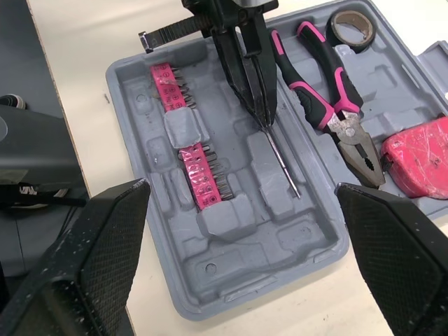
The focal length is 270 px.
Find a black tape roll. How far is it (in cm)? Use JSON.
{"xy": [353, 17], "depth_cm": 25.0}
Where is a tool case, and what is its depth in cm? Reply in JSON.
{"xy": [231, 252], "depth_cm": 18.3}
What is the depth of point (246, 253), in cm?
18.5
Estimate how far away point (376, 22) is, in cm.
24.5
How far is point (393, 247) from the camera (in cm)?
7.0
